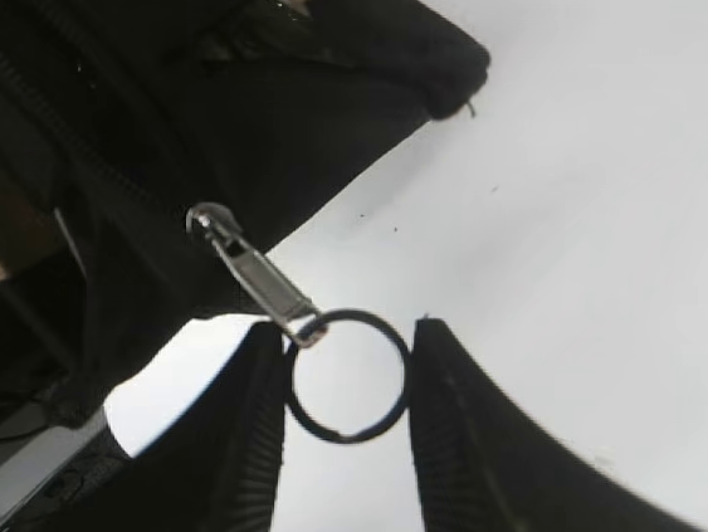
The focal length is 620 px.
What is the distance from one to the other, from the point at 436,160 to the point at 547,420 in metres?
0.18

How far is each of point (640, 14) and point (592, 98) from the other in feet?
0.17

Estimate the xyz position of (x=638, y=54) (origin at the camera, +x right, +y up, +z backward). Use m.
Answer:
(0.158, 0.118, -0.342)

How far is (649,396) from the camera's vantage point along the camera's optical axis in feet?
1.29

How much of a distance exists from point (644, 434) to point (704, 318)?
0.08 meters

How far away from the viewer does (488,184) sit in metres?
0.35

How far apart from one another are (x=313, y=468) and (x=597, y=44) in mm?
299

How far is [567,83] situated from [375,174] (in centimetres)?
11.8

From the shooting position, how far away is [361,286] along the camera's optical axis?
364 mm

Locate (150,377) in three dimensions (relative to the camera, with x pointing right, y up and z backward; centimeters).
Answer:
(-12.0, -6.6, -36.7)

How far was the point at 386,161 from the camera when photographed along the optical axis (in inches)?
13.65

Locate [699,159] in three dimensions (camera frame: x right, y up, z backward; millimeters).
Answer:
(201, 62, -359)

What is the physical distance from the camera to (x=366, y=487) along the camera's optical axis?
15.56 inches

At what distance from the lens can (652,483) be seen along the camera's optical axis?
40.9cm

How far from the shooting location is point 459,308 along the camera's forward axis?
0.37 meters

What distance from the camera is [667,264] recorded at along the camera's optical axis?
373 millimetres

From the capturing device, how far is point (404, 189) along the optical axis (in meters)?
0.35

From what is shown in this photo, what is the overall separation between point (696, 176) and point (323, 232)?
0.721 ft
